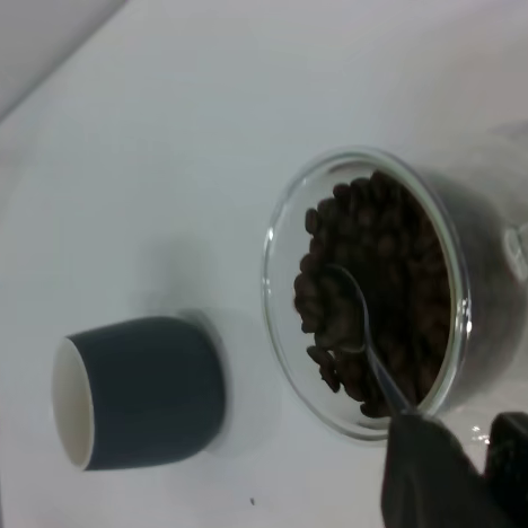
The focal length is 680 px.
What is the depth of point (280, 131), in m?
0.354
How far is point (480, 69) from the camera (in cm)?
24.9
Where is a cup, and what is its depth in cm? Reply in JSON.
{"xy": [138, 386], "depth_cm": 38.9}
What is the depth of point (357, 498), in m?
0.328
